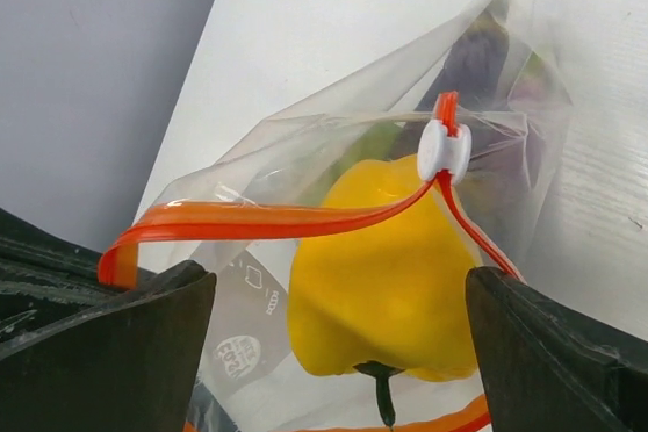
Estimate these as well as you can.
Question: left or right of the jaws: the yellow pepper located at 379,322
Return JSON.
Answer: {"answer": "right"}

